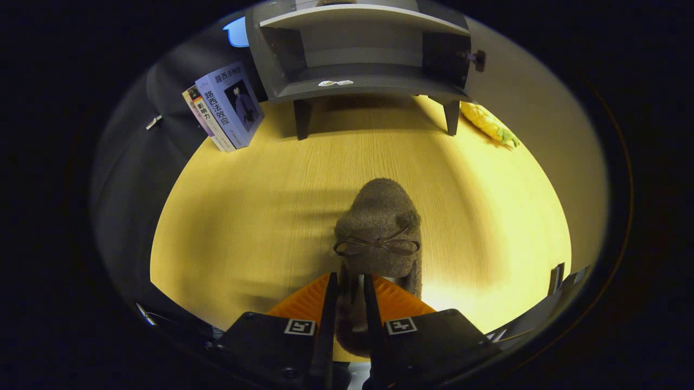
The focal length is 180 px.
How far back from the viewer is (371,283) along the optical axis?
117 millimetres

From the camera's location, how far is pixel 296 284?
19.0 cm

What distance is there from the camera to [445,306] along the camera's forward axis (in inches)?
6.26

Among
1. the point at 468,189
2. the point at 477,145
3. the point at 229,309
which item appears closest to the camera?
the point at 229,309

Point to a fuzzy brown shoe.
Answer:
(379, 227)

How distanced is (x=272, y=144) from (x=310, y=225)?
238 mm

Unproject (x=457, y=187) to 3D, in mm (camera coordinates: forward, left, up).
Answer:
(254, -174, 27)

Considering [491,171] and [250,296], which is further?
[491,171]

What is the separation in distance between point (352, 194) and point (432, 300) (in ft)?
0.66

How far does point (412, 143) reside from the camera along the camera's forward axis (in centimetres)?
31.5

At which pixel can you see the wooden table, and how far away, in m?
[244, 216], 0.247 m

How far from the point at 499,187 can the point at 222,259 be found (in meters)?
0.50

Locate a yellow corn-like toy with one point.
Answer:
(488,124)

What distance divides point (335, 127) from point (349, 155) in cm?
11.2

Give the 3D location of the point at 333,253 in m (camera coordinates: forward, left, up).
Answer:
(0.211, 0.023, -0.073)

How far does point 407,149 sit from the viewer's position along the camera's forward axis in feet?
1.01

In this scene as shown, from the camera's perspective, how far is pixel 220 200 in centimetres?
26.9

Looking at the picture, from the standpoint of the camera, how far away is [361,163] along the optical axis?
29.1 centimetres

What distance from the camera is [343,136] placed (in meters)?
0.34

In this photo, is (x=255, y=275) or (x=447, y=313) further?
(x=255, y=275)

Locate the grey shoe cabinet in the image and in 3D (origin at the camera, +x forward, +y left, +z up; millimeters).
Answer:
[358,81], at (228, -11, 228)
